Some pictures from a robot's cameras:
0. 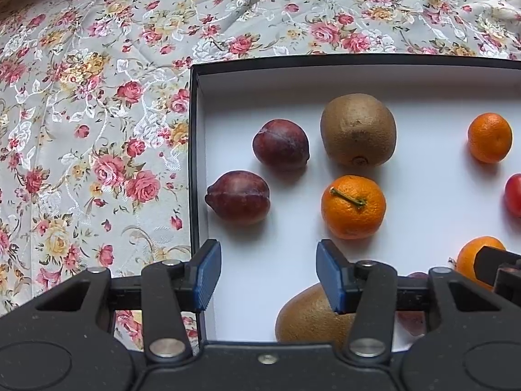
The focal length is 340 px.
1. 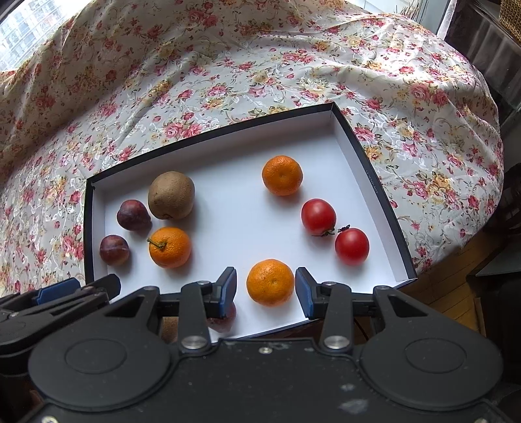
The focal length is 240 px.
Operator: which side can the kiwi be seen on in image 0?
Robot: Right
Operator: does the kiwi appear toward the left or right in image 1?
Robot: Left
